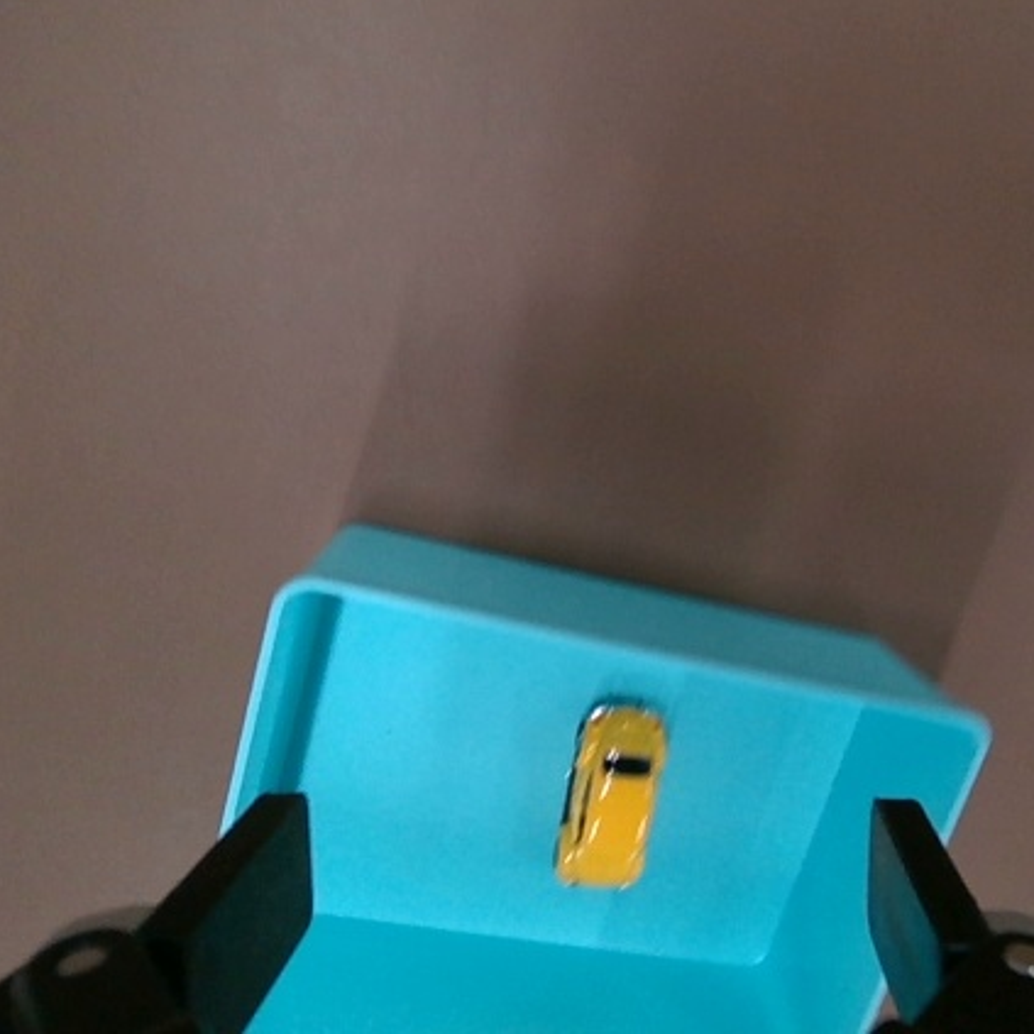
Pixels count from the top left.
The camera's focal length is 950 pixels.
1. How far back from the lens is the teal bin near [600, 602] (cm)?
Looks like 43.2 cm.
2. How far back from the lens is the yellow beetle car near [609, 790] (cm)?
Looks like 47.2 cm.
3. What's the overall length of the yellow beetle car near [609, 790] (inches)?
Probably 3.9 in.
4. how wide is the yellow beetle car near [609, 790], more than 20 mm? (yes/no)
Yes.
